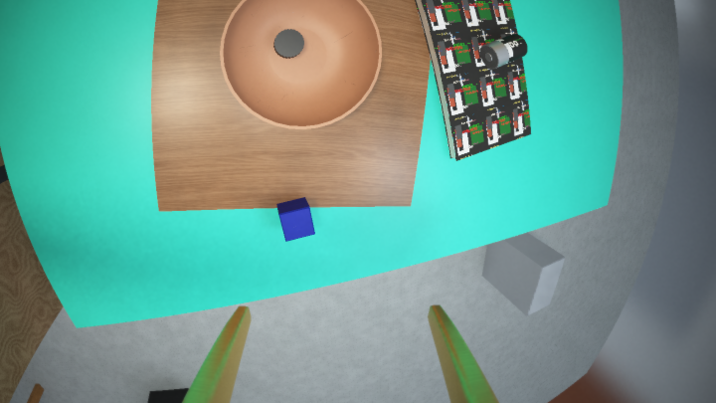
After going 24 inches forward, am I still short of the book? Answer yes or no. Answer: no
As viewed from the wrist camera, by how much is the battery above or below the gripper's line? Answer: up by 6.1 inches
Is the cube right of the gripper or left of it? Answer: left
Work out how far left or right the battery is from the claw. Answer: right by 7.8 inches
Verify: TCP axis passes within 1.9 inches of the bowl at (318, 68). Answer yes or no. Answer: no
How far to the left or right of where the gripper is pointing is the cap? Answer: left by 2.0 inches
Measure how far the cap sits above or below the gripper's centerline in the wrist view. Answer: up by 5.6 inches
